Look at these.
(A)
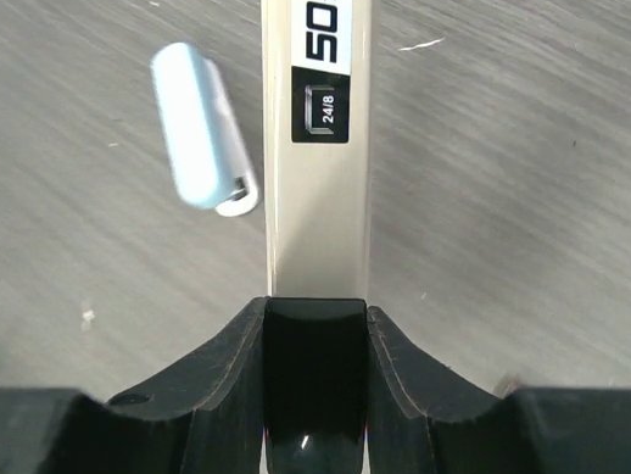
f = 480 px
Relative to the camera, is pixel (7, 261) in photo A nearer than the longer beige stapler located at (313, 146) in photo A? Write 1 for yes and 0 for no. 0
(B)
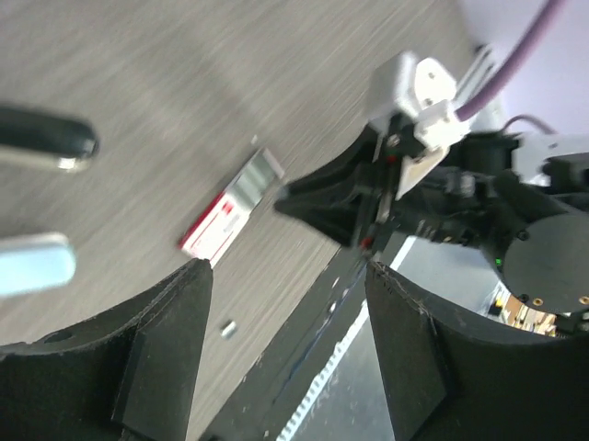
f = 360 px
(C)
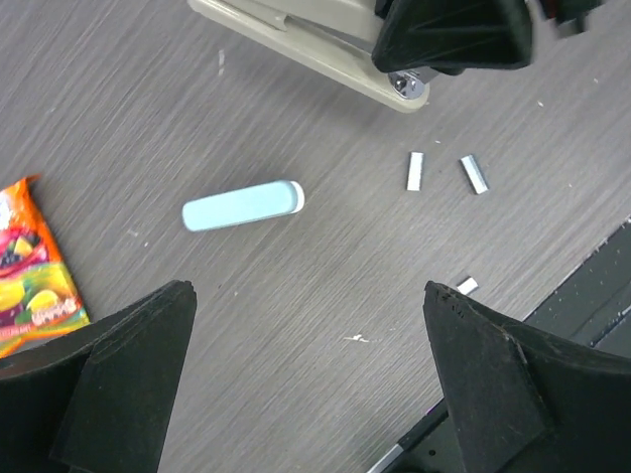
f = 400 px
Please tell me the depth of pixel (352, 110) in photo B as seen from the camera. 480mm.
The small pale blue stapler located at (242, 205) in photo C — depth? 333mm.
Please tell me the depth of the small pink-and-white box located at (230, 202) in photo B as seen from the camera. 359mm.
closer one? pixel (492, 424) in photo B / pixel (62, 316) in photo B Pixel (492, 424) in photo B.
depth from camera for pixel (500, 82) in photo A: 271mm.
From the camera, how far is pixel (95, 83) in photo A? 364mm.
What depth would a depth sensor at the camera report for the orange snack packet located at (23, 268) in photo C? 376mm.
